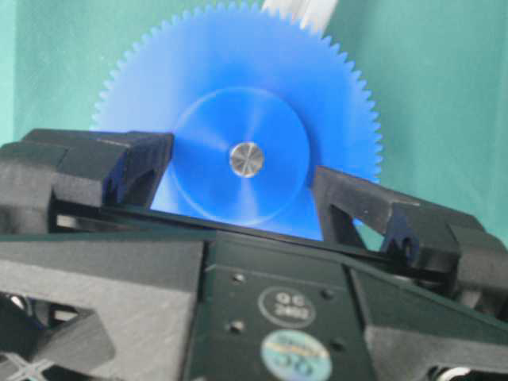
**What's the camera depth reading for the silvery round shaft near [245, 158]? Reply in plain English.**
It's roughly 17.5 centimetres from the lens.

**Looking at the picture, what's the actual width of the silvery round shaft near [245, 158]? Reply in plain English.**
Probably around 1.2 centimetres.

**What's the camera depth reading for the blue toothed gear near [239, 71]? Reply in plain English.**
About 17.3 centimetres.

